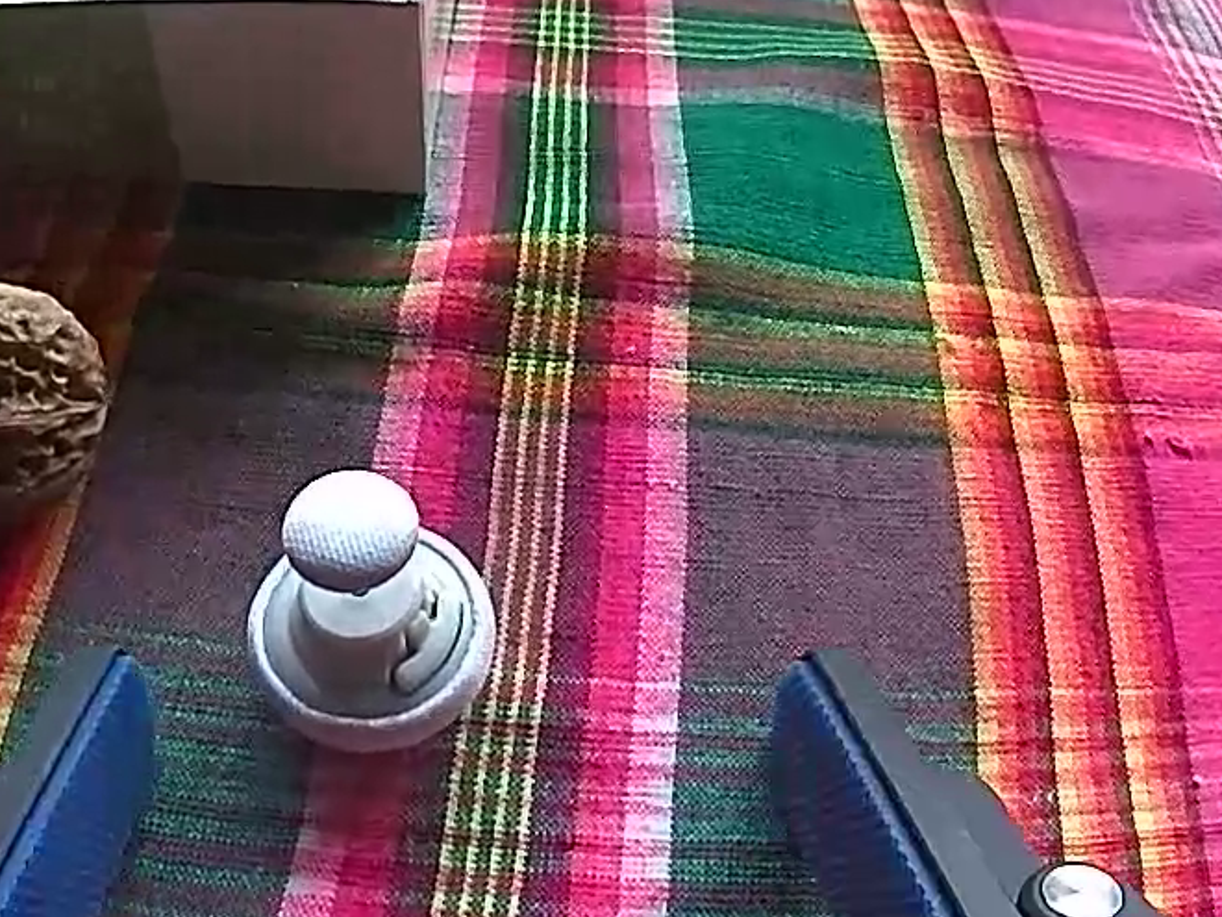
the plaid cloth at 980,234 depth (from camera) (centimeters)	17
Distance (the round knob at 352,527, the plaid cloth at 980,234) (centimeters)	12
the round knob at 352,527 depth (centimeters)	10
